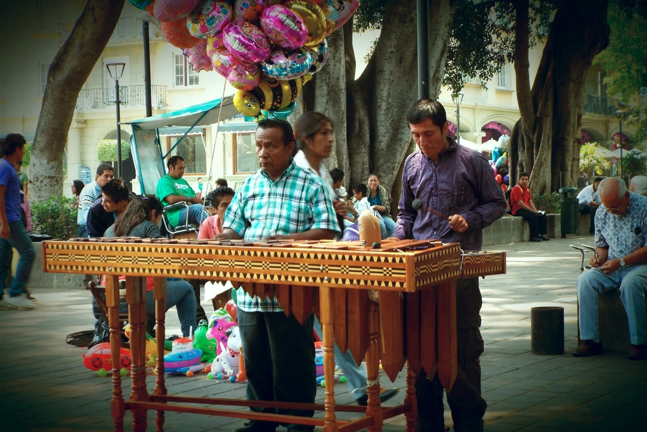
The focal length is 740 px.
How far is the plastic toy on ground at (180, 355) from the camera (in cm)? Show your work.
Edges: (164, 356), (201, 356)
True size ≈ 31.6 cm
Size in the image = 201 - 164 = 37 px
Depth = focal length · true size / size in the image = 740 · 31.6 / 37 = 632.0 cm
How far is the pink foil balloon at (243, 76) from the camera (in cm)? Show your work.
Edges: (226, 78), (259, 78)
True size ≈ 29.8 cm
Size in the image = 259 - 226 = 33 px
Depth = focal length · true size / size in the image = 740 · 29.8 / 33 = 668.2 cm
